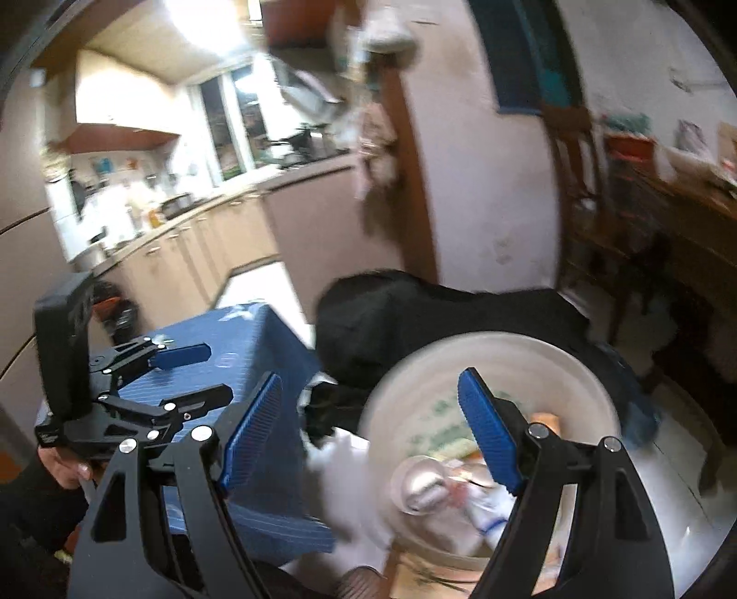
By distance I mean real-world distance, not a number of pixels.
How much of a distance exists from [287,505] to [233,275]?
8.488 ft

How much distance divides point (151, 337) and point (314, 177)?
2.693ft

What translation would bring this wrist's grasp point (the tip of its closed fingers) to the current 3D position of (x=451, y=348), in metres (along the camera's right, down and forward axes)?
(0.089, 0.013, 0.178)

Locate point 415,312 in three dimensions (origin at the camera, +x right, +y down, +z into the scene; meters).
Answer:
(0.134, 0.024, 0.849)

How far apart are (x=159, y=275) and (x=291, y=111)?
2.109m

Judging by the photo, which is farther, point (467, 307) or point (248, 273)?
point (248, 273)

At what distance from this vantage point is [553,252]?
3.670 feet

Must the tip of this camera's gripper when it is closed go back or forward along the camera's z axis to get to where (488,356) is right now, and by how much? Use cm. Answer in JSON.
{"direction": "forward", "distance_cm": 18.3}

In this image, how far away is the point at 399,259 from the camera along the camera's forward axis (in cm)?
127.6

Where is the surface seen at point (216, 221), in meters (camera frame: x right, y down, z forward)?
(-1.460, -0.779, 2.277)

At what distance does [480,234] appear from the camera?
3.261 feet

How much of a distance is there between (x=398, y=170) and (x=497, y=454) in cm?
93.4

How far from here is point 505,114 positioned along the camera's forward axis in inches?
30.93

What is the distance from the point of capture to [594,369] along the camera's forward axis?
605 millimetres

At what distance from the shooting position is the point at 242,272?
257.3 cm

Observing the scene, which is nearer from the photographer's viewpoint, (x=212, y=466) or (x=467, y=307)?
(x=212, y=466)

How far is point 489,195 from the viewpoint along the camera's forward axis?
927 millimetres

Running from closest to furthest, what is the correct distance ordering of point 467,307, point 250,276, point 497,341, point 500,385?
point 497,341, point 500,385, point 467,307, point 250,276

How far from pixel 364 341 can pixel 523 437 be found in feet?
2.571

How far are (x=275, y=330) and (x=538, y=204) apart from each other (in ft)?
3.638

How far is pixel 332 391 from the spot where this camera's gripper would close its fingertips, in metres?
0.876

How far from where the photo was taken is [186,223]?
173.1 cm

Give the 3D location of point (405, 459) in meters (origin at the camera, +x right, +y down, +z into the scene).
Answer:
(0.044, 0.200, 0.322)

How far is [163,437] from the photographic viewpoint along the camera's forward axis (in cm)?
11.2

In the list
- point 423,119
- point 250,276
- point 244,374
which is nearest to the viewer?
point 244,374

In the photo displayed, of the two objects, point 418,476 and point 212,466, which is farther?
point 418,476

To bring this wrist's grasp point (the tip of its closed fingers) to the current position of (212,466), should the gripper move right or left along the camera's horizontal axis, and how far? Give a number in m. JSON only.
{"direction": "left", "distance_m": 0.048}
